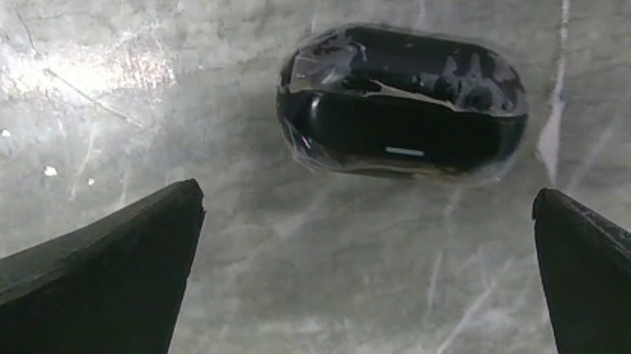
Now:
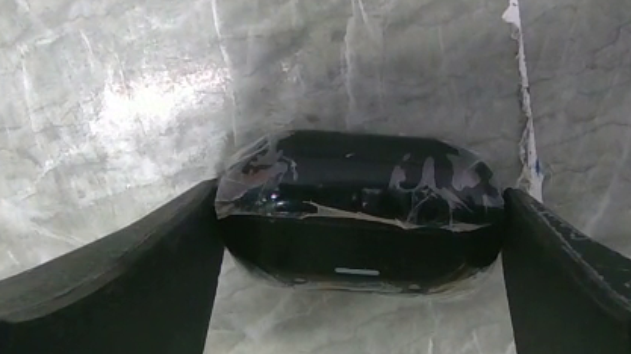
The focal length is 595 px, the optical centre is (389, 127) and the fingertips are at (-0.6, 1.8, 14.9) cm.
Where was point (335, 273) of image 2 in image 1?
[384, 151]
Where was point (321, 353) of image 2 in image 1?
[341, 256]
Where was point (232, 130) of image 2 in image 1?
[310, 26]
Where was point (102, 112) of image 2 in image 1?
out of view
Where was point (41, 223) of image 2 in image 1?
[102, 94]
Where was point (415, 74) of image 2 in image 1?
out of view
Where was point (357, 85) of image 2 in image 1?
[430, 0]
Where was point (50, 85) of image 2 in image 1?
out of view
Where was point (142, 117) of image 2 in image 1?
[231, 1]
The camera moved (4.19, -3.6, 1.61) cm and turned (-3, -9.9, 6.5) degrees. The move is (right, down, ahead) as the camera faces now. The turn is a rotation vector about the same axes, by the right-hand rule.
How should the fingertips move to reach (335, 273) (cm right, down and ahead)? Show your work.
In image 1: (384, 151)
Lens distortion: small
With the camera's turn undone = (384, 151) rotated by (3, 9.9, -6.5) degrees = (488, 114)
Shift in y = 114 - 273 = -159 px
Pixels from centre = 114 - 127 = -13 px
Depth = (focal length * move down - pixels from centre * move ahead) / shift = (595 * (-3.6) - (-13) * 1.61) / (-159) = (-2142 - (-20.93)) / (-159) = -2121.07 / (-159) = 13.3 cm
Right of the camera = (x - centre x) * depth / focal length = (335 - 389) * 13.3 / 595 = -1.2 cm
Down from the camera = (y - centre y) * depth / focal length = (273 - 127) * 13.3 / 595 = 3.3 cm
Offset = (right, down, depth) - fingertips = (-1.2, 3.3, 13.3) - (-0.6, 1.8, 14.9) = (-0.6, 1.5, -1.6) cm
Is that point where the fingertips would close? yes
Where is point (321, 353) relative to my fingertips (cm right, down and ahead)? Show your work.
In image 1: (341, 256)
Lens distortion: small
With the camera's turn undone = (341, 256) rotated by (3, 9.9, -6.5) degrees = (457, 223)
Shift in x = 457 - 321 = 136 px
Pixels from centre = 457 - 389 = 68 px
Depth = (focal length * move right - pixels from centre * move ahead) / shift = (595 * 4.19 - 68 * 1.61) / 136 = (2493.05 - 109.48) / 136 = 2383.57 / 136 = 17.5 cm
Right of the camera = (x - centre x) * depth / focal length = (321 - 389) * 17.5 / 595 = -2.0 cm
Down from the camera = (y - centre y) * depth / focal length = (353 - 127) * 17.5 / 595 = 6.6 cm
Offset = (right, down, depth) - fingertips = (-2.0, 6.6, 17.5) - (-0.6, 1.8, 14.9) = (-1.4, 4.8, 2.6) cm
Is that point where the fingertips would close? no
